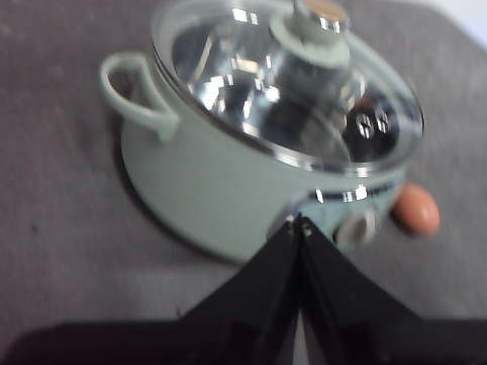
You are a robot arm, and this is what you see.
Q: lateral offset of the brown-orange egg at column 415, row 209 from the end effector's fingertips. (Unit: centimeters) Number only. Use signs: + is left.
-12.4

What's the along-axis gap between the gripper tips and the brown-orange egg at column 415, row 209 in centimeters? Number only.
31.5

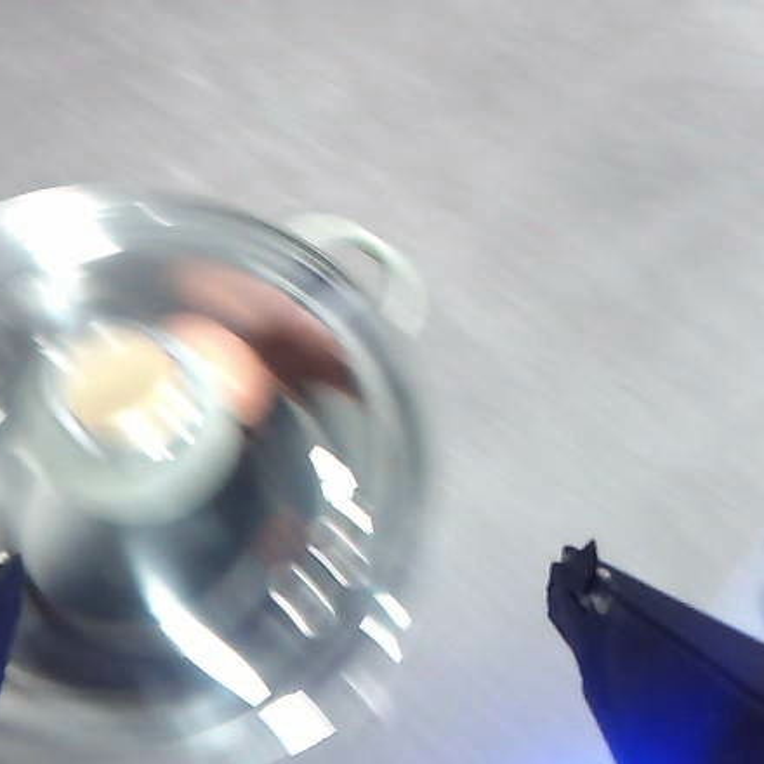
Q: lateral offset of the lid at column 136, row 391 from the end effector's fingertips. (Unit: centimeters) Number only. Count left as positive.
5.2

What's the along-axis gap between the gripper tips and the lid at column 136, row 391 in centimeters? Number only.
13.6

